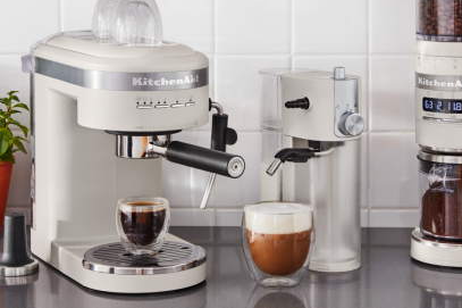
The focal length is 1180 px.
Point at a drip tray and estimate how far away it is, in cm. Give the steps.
Position in the image: (144, 261)
Edge pixels: (83, 261), (206, 257)
Size in pixels = √((206 - 83)² + (261 - 257)²) = 123 px
Physical size ≈ 15.2 cm
Distance from the camera = focal length · physical size / size in pixels = 1180 · 15.2 / 123 = 145.8 cm
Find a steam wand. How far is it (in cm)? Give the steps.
Position in the image: (218, 143)
Edge pixels: (204, 208), (220, 105)
Size in pixels = √((220 - 204)² + (208 - 105)²) = 104 px
Physical size ≈ 13.1 cm
Distance from the camera = focal length · physical size / size in pixels = 1180 · 13.1 / 104 = 148.6 cm
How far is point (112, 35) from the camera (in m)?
1.475
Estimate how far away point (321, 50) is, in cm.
173.3
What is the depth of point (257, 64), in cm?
173.7
